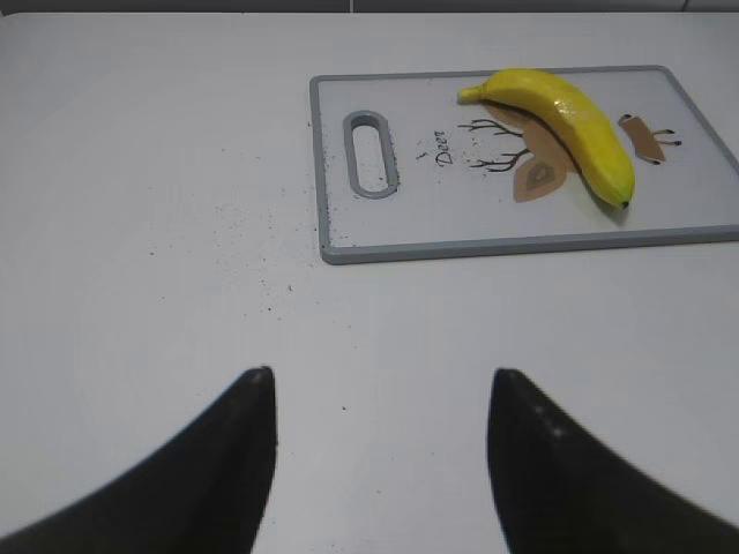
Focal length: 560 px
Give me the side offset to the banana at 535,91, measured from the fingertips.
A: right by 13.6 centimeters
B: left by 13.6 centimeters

A

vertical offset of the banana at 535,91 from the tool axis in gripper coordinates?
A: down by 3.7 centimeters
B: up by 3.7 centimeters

B

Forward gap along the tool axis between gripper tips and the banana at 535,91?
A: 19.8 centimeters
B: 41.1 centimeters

B

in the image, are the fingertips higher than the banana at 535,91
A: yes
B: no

B

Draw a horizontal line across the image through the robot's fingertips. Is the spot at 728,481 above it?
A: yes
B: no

B

